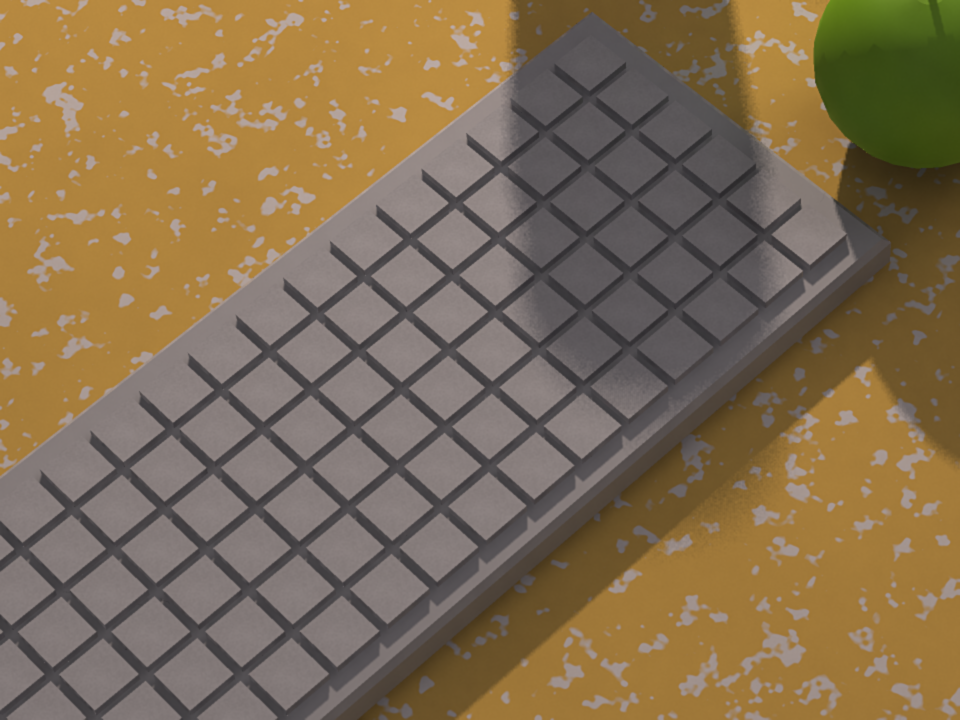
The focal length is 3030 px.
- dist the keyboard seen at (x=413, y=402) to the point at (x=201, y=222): 10.6 centimeters
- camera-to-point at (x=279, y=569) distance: 86.8 centimeters
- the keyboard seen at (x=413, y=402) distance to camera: 89.5 centimeters
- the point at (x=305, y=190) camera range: 95.8 centimeters
